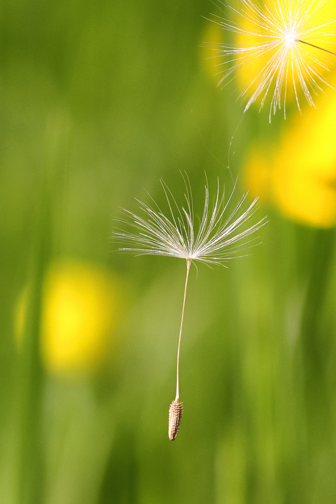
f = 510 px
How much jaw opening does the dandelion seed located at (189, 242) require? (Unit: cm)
1.0
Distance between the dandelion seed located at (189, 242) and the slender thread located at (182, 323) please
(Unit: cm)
0.6
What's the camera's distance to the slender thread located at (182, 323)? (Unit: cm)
3.8
